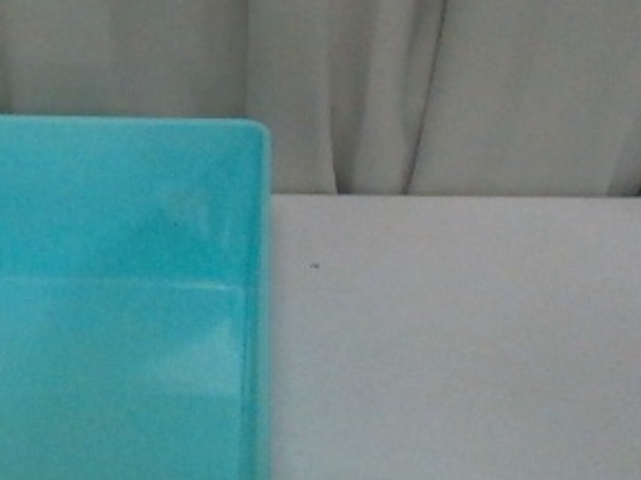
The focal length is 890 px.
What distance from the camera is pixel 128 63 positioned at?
49.6 cm

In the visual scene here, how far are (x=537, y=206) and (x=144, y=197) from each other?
0.26m

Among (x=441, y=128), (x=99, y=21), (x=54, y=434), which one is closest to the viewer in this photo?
(x=54, y=434)

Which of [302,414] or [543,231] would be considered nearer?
[302,414]

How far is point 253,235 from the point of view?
42.8cm

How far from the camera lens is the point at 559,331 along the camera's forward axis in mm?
493

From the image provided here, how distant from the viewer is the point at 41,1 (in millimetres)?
460

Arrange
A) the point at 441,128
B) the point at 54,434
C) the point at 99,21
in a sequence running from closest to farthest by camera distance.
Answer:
the point at 54,434 < the point at 99,21 < the point at 441,128

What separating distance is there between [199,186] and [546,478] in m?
0.21

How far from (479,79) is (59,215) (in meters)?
0.25

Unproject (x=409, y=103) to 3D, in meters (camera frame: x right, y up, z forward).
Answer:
(0.053, 0.082, 0.536)

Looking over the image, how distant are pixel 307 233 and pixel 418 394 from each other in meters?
0.13

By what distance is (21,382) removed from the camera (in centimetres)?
42.6

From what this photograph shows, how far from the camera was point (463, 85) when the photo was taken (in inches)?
20.55

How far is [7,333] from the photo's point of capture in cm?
45.0

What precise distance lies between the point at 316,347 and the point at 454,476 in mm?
94

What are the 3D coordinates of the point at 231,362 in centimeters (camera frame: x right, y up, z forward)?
(-4.5, -6.0, 45.0)

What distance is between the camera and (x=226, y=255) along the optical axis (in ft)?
1.59

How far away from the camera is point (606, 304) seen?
515 millimetres

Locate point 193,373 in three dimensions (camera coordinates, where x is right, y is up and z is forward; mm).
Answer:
(-63, -65, 442)

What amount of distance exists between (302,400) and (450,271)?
135 millimetres

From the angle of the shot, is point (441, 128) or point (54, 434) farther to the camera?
point (441, 128)
